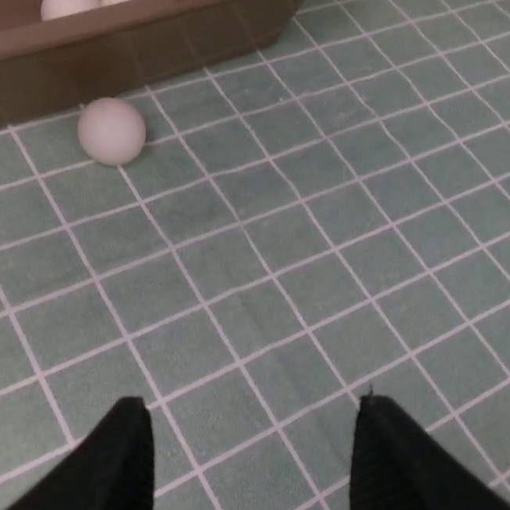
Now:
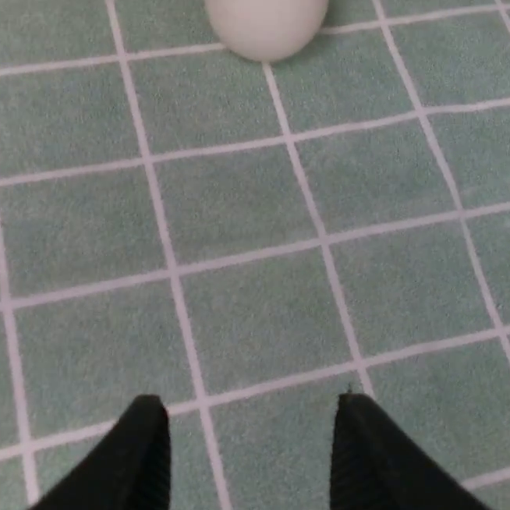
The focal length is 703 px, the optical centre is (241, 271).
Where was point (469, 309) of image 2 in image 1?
[254, 268]
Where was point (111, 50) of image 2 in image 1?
[31, 174]
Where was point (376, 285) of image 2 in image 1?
[204, 265]
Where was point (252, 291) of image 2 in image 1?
[139, 280]
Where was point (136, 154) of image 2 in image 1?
[59, 224]
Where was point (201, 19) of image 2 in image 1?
[77, 149]
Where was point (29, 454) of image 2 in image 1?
[42, 378]
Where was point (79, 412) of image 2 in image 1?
[64, 354]
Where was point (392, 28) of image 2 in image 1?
[183, 136]
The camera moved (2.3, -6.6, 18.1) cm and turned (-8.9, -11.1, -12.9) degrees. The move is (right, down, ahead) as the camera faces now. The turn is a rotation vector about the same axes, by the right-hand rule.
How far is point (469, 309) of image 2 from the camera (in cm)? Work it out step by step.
In image 1: (254, 268)
Lens distortion: small
Corrected for the turn = (254, 268) rotated by (8.9, 11.1, 12.9) degrees = (406, 176)
Shift in y = 176 - 309 = -133 px
Pixels from centre = 176 - 271 = -95 px
Depth = (focal length * move down - pixels from centre * move ahead) / shift = (703 * (-6.6) - (-95) * 18.1) / (-133) = (-4639.8 - (-1719.5)) / (-133) = -2920.3 / (-133) = 22.0 cm
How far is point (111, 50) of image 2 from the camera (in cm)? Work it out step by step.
In image 1: (31, 174)
Lens distortion: small
Corrected for the turn = (31, 174) rotated by (8.9, 11.1, 12.9) degrees = (206, 35)
Shift in x = 206 - 111 = 95 px
Pixels from centre = 206 - 241 = -35 px
Depth = (focal length * move right - pixels from centre * move ahead) / shift = (703 * 2.3 - (-35) * 18.1) / 95 = (1616.9 - (-633.5)) / 95 = 2250.4 / 95 = 23.7 cm
